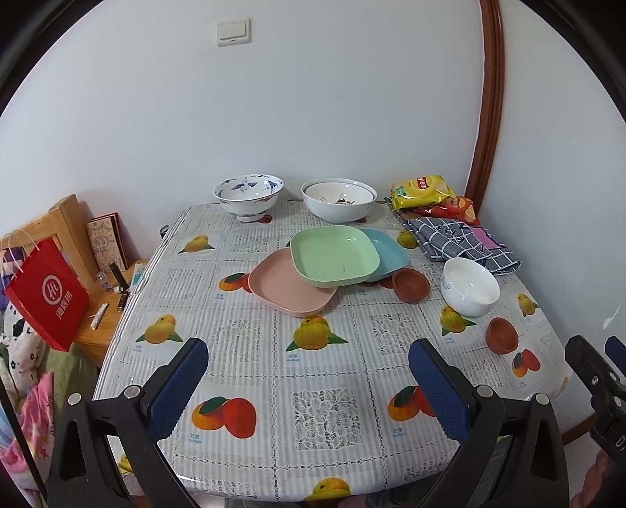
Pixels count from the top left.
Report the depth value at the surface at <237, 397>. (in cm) 26.2 cm
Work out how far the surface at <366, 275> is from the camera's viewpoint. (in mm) 355 mm
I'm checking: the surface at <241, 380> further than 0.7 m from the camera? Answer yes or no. no
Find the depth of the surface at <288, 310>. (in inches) 13.8 in
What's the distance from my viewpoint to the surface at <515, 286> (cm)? 42.4 cm
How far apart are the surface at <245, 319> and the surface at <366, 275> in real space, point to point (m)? 0.198 m
